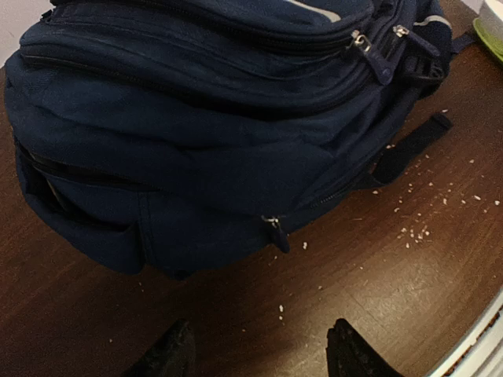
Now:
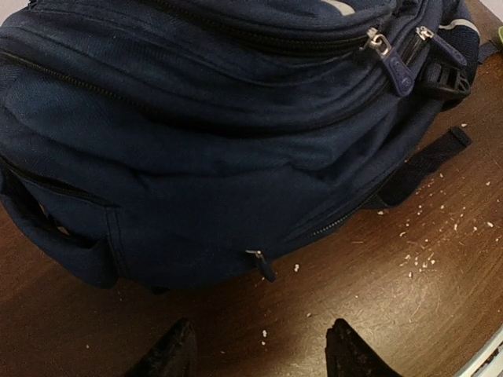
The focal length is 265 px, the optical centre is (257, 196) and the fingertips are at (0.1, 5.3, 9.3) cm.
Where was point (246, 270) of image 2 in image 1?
[262, 246]
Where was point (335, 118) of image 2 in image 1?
[331, 103]
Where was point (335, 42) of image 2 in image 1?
[328, 43]
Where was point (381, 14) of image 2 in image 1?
[362, 18]
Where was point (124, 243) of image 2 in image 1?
[153, 226]
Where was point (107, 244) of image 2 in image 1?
[138, 228]
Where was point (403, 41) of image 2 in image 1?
[382, 39]
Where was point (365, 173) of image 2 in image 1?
[359, 149]
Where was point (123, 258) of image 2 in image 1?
[151, 243]
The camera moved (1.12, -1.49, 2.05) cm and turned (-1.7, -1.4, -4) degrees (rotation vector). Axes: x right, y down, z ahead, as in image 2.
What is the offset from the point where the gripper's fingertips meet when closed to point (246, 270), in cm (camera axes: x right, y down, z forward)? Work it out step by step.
Same point in image 1: (262, 246)
Lens distortion: small
Without the rotation = (262, 246) rotated by (1.7, 1.4, 4) degrees = (265, 238)
Parallax in y = 238 - 270 = -32 px
Pixels from centre = 238 - 196 = 42 px
Depth = (focal length * move down - pixels from centre * move ahead) / parallax = (265 * (-1.49) - 42 * 2.05) / (-32) = (-394.85 - 86.1) / (-32) = -480.95 / (-32) = 15.0 cm
Right of the camera = (x - centre x) * depth / focal length = (246 - 257) * 15.0 / 265 = -0.6 cm
Down from the camera = (y - centre y) * depth / focal length = (270 - 196) * 15.0 / 265 = 4.2 cm
From the fingertips = (right, down, depth) - fingertips = (-0.6, 4.2, 15.0) - (0.1, 5.3, 9.3) = (-0.7, -1.1, 5.7) cm
If I closed now, would that point be between the fingertips? no
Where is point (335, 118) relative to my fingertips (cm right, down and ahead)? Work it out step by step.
Same point in image 1: (331, 103)
Lens distortion: too large to triangulate
Depth ≈ 9.4 cm
Right of the camera ≈ 2.9 cm
Down from the camera ≈ -2.9 cm
From the fingertips = (right, down, depth) - fingertips = (2.9, -2.9, 9.4) - (0.1, 5.3, 9.3) = (2.8, -8.2, 0.1) cm
If I closed now, would that point be between the fingertips? no
